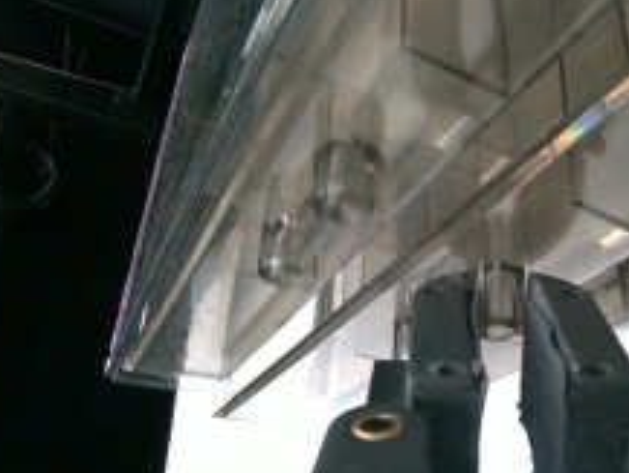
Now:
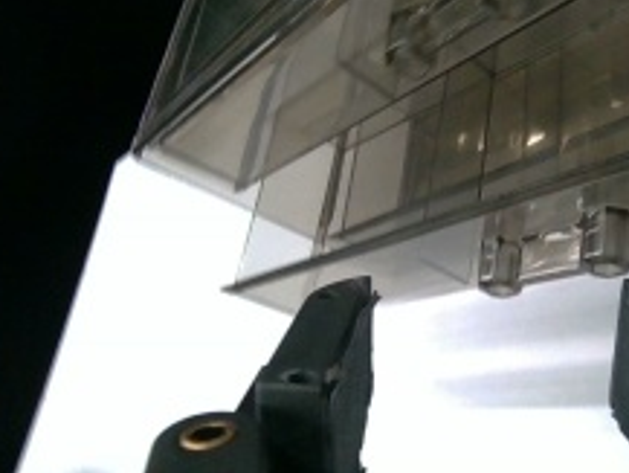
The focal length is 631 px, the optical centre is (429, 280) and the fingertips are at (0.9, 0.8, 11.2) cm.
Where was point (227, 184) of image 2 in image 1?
[210, 380]
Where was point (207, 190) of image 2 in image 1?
[192, 388]
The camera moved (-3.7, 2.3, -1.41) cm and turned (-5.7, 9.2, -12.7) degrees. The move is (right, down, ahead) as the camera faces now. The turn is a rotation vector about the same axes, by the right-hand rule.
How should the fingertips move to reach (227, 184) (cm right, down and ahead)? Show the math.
Same point in image 1: (210, 380)
Lens distortion: small
Corrected for the turn = (210, 380) rotated by (5.7, -9.2, 12.7) degrees = (80, 256)
Disparity in x = 80 - 227 = -147 px
Pixels from centre = 80 - 429 = -349 px
Depth = (focal length · move right - pixels from centre · move ahead) / disparity = (631 · (-3.7) - (-349) · (-1.41)) / (-147) = (-2334.7 - 492.09) / (-147) = -2826.79 / (-147) = 19.2 cm
Right of the camera = (x - centre x) · depth / focal length = (227 - 429) · 19.2 / 631 = -6.1 cm
Down from the camera = (y - centre y) · depth / focal length = (184 - 280) · 19.2 / 631 = -2.9 cm
Offset = (right, down, depth) - fingertips = (-6.1, -2.9, 19.2) - (0.9, 0.8, 11.2) = (-7.0, -3.7, 8.0) cm
Between the fingers? no
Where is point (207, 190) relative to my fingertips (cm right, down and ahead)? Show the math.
Same point in image 1: (192, 388)
Lens distortion: small
Corrected for the turn = (192, 388) rotated by (5.7, -9.2, 12.7) degrees = (58, 261)
Disparity in x = 58 - 207 = -149 px
Pixels from centre = 58 - 429 = -371 px
Depth = (focal length · move right - pixels from centre · move ahead) / disparity = (631 · (-3.7) - (-371) · (-1.41)) / (-149) = (-2334.7 - 523.11) / (-149) = -2857.81 / (-149) = 19.2 cm
Right of the camera = (x - centre x) · depth / focal length = (207 - 429) · 19.2 / 631 = -6.8 cm
Down from the camera = (y - centre y) · depth / focal length = (190 - 280) · 19.2 / 631 = -2.7 cm
Offset = (right, down, depth) - fingertips = (-6.8, -2.7, 19.2) - (0.9, 0.8, 11.2) = (-7.7, -3.5, 8.0) cm
Between the fingers? no
